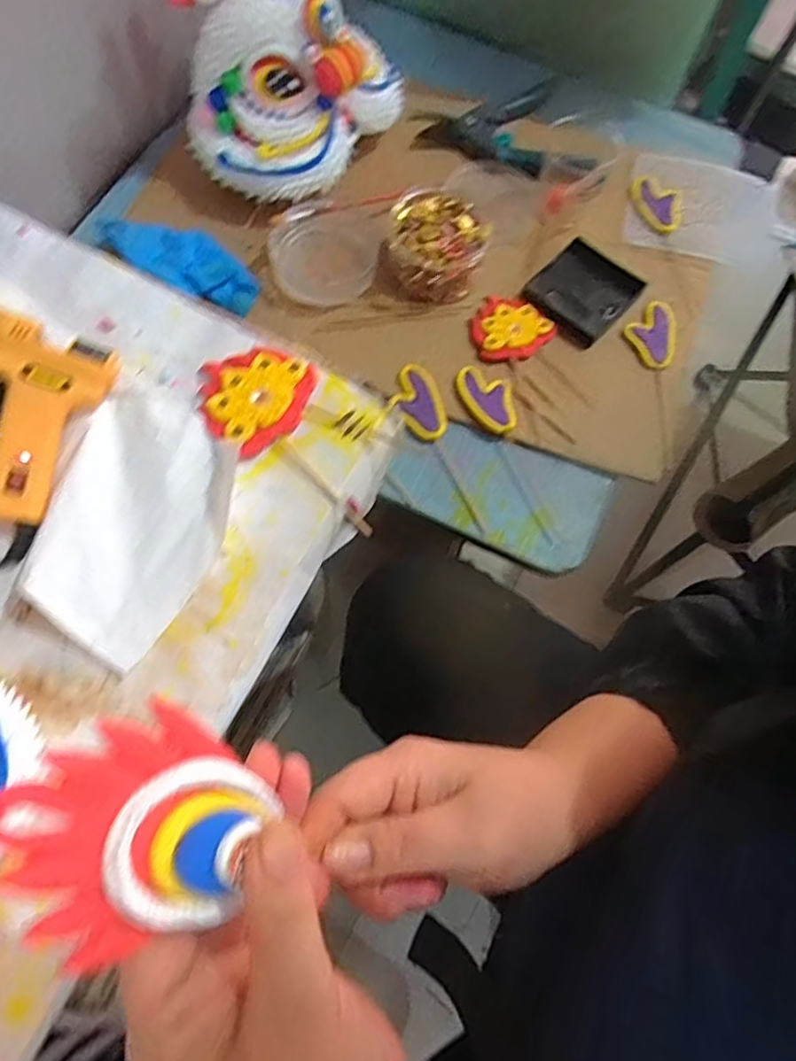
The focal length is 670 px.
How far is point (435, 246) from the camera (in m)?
0.636
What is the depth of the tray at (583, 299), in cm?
66.6
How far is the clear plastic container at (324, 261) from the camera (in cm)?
66.0
